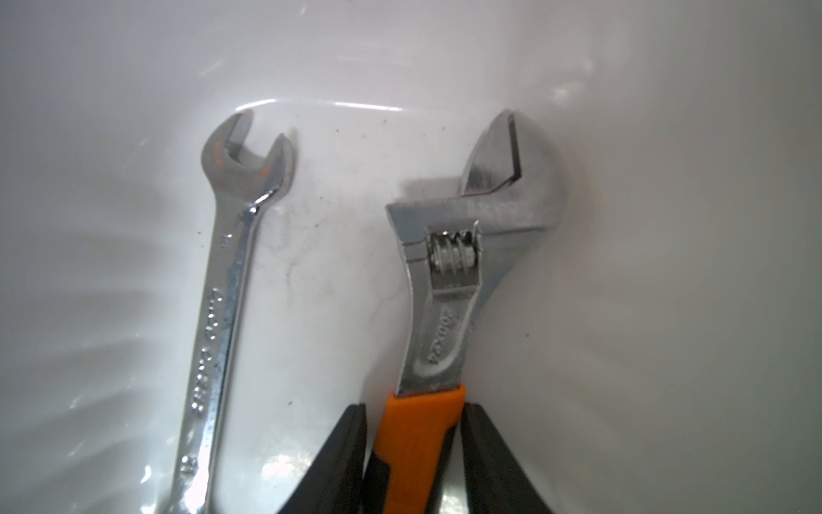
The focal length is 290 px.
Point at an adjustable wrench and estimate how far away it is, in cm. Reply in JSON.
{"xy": [463, 238], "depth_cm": 7.8}
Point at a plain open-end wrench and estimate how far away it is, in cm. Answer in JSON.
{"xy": [246, 189], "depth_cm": 10.0}
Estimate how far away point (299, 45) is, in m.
0.101
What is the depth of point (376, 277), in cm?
9.9
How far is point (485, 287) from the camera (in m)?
0.081
